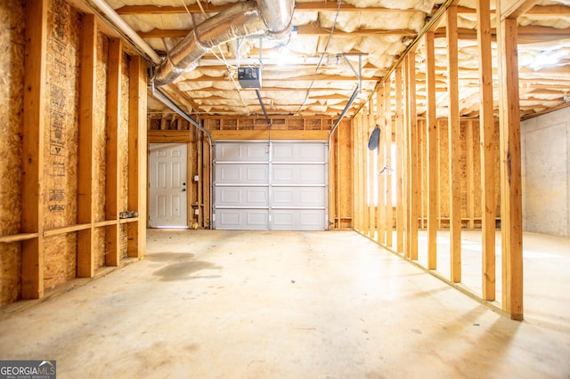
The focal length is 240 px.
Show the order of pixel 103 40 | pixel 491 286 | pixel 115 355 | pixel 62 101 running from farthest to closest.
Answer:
pixel 103 40 → pixel 62 101 → pixel 491 286 → pixel 115 355

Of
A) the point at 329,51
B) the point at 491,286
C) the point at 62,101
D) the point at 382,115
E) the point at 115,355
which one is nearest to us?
the point at 115,355

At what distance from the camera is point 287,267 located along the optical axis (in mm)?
3066

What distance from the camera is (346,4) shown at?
275cm

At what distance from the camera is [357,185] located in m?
5.95

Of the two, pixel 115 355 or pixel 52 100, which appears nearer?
pixel 115 355

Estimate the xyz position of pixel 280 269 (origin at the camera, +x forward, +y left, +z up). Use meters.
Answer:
(2.99, 0.06, -0.97)

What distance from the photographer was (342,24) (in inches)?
121

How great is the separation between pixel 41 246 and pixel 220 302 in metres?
1.64

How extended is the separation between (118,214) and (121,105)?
56.8 inches

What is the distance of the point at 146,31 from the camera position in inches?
124

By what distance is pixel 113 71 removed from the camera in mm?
3045

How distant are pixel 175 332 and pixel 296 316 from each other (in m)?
0.82

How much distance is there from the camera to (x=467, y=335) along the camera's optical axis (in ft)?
5.13

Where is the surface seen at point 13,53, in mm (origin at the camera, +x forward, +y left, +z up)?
(2064, 2286, 1145)

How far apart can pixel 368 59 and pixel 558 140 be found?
18.3 ft

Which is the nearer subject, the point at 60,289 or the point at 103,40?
the point at 60,289

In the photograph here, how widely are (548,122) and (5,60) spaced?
9676 millimetres

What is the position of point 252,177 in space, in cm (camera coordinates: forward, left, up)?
(674, 89, 33)

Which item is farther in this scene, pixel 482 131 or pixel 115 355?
pixel 482 131

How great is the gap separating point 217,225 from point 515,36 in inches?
252

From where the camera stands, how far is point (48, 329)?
1.64 m

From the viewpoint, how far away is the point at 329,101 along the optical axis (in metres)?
5.79
